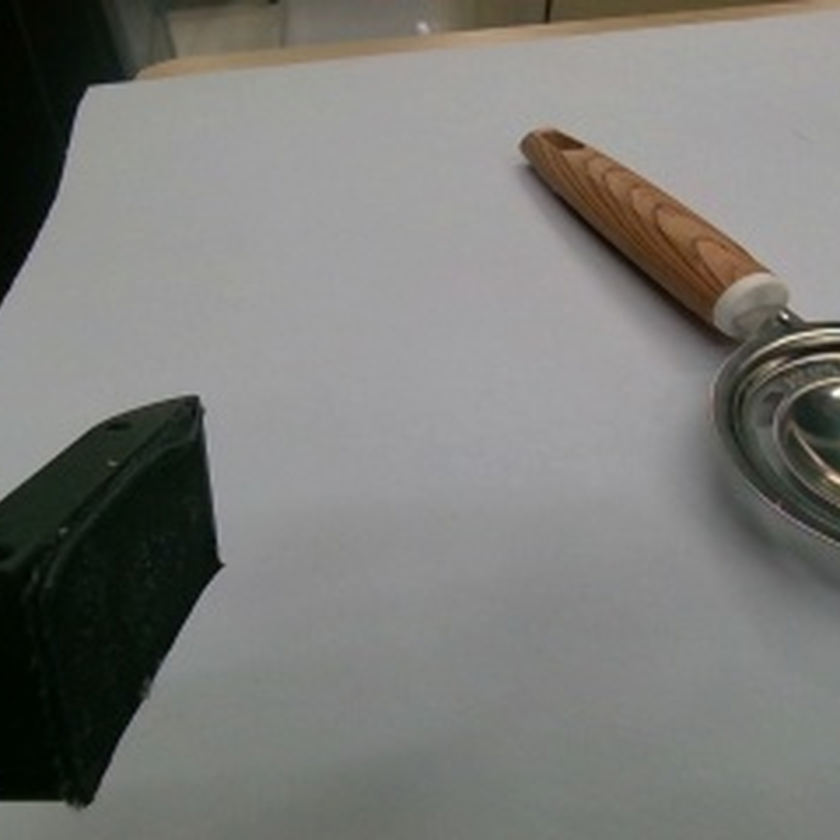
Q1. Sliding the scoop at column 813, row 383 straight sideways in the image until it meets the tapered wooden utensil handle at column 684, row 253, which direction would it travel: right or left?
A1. Left.

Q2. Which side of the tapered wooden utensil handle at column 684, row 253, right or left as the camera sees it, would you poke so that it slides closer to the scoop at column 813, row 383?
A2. Left.

